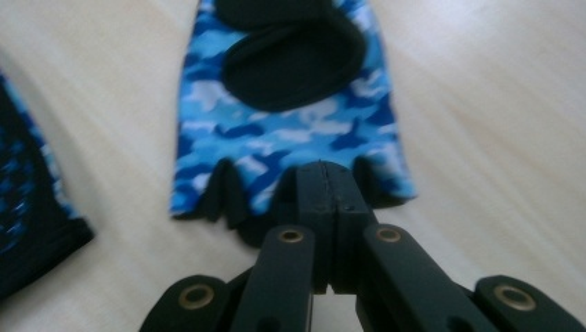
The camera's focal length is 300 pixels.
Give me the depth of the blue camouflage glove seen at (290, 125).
11.0 cm

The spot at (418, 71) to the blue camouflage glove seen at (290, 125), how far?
7.6 cm

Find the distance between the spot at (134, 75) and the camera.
12.7 cm

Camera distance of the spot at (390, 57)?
14.4 cm

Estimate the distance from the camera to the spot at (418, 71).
14.4 cm

